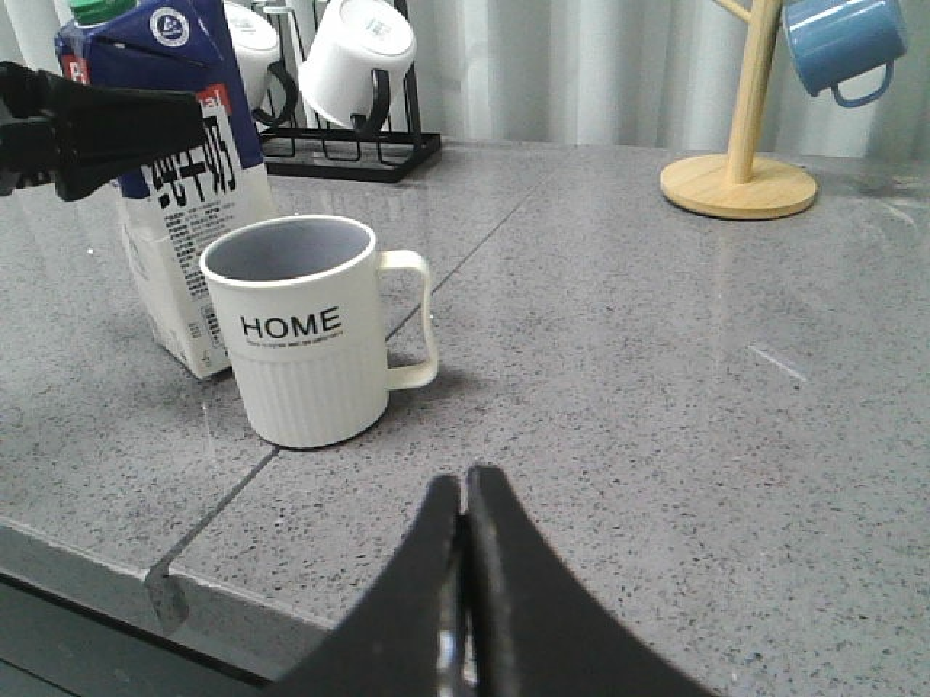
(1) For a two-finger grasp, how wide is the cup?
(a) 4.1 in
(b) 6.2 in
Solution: a
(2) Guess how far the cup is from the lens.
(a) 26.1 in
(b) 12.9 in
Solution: b
